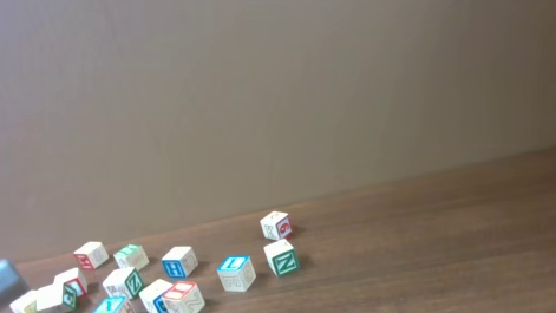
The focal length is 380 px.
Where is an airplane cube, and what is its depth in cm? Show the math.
Location: (178, 260)
Edge pixels: (167, 274), (191, 249)
Apparent size = sqrt((191 - 167)^2 + (274 - 249)^2) = 35 px
Physical size: about 4.3 cm
Distance from the camera = focal length * physical size / apparent size = 380 * 4.3 / 35 = 46.7 cm
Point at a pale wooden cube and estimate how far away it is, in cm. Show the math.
Location: (184, 300)
Edge pixels: (167, 309), (199, 293)
Apparent size = sqrt((199 - 167)^2 + (309 - 293)^2) = 36 px
Physical size: about 3.8 cm
Distance from the camera = focal length * physical size / apparent size = 380 * 3.8 / 36 = 40.1 cm
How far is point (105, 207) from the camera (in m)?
0.641
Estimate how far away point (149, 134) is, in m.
0.594
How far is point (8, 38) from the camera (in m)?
0.530
